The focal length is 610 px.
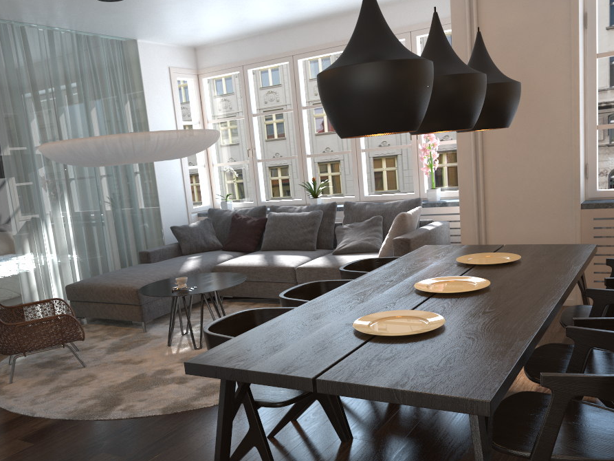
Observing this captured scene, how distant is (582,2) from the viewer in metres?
4.67

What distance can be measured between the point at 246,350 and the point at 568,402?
43.0 inches

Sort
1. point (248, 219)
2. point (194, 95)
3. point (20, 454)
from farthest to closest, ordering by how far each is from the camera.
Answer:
point (194, 95)
point (248, 219)
point (20, 454)

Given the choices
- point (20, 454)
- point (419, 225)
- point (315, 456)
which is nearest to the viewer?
point (315, 456)

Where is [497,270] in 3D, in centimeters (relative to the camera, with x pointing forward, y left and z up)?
(322, -101, -21)

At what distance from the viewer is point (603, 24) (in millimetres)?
50056

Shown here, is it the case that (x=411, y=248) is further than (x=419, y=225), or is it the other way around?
(x=419, y=225)

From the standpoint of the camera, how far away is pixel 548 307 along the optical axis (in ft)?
7.98

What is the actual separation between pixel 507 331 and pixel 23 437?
263 cm

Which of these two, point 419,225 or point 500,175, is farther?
point 419,225

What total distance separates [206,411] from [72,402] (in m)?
0.93

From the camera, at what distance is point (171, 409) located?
11.3 ft

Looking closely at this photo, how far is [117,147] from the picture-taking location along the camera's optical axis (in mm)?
4464

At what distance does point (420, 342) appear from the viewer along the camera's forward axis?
7.01 feet

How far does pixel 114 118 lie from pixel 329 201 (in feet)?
8.12

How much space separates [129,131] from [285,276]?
8.31 ft

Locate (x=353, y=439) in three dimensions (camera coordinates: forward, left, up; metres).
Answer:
(2.88, -0.22, -1.01)

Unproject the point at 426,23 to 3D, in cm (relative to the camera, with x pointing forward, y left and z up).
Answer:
(607, -116, 200)

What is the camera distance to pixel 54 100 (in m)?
5.83

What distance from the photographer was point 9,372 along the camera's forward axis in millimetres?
4390

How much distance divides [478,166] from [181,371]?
2.88m

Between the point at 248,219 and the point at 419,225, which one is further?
the point at 248,219

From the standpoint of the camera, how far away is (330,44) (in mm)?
6627
